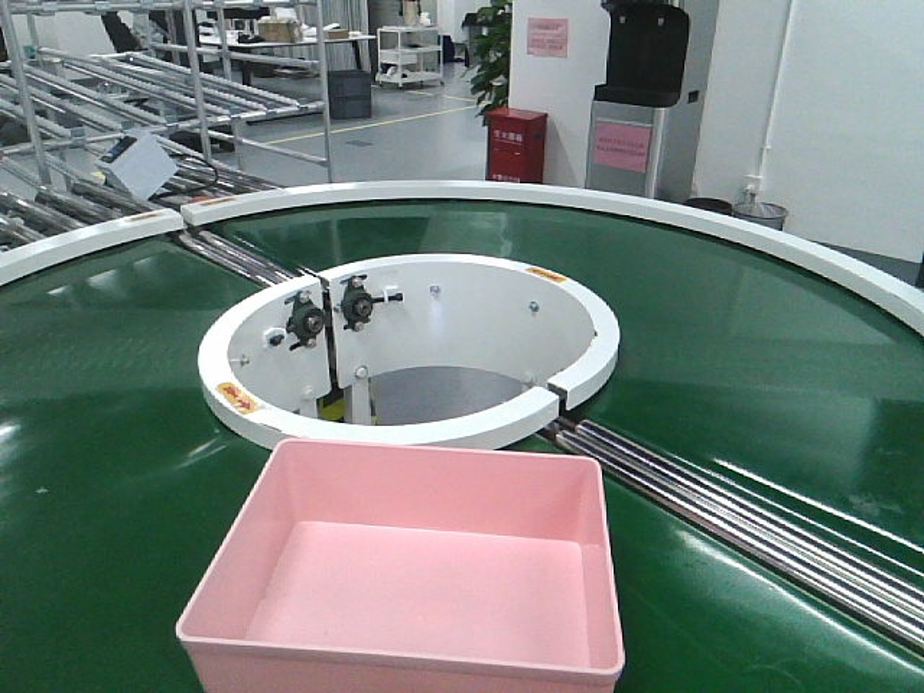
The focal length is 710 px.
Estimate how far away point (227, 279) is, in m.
1.38
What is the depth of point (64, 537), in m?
0.74
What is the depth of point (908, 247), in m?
3.12
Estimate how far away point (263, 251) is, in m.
1.54
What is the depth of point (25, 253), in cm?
136.3
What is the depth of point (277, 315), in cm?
119.1
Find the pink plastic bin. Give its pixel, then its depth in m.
(348, 566), 0.700 m
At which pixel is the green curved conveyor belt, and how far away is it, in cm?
(773, 376), 105.5 cm
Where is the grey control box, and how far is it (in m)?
(139, 162), 1.967 m
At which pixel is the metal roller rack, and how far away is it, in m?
(201, 80), 2.442 m
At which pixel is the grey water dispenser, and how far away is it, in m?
(646, 121), 3.283 m
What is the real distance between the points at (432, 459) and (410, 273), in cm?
69.0
